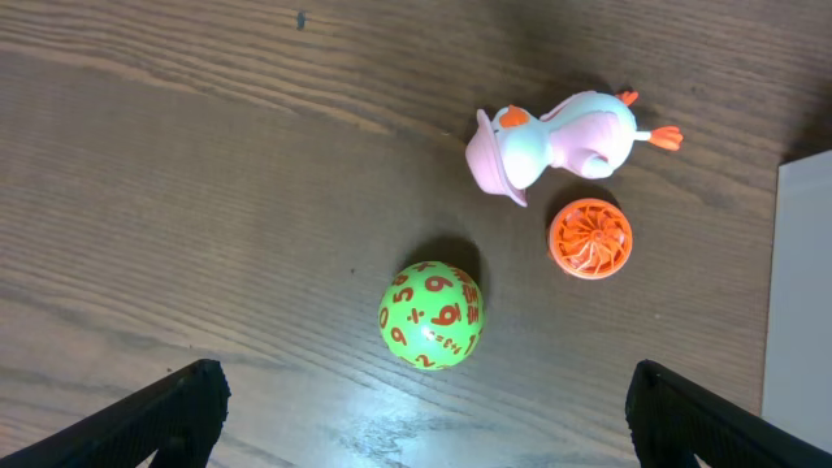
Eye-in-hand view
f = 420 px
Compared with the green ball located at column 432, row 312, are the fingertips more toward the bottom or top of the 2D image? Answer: Bottom
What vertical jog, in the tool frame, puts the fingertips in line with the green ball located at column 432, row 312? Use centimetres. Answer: 7.0 centimetres down
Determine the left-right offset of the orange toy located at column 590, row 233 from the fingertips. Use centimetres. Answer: 11.0 centimetres right
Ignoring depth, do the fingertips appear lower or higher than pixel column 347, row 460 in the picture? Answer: Higher
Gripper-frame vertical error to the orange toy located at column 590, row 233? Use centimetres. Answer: 4.6 centimetres down
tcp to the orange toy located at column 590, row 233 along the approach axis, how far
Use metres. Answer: 0.172 metres
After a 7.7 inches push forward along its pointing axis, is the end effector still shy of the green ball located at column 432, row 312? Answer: No
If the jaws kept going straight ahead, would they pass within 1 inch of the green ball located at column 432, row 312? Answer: No
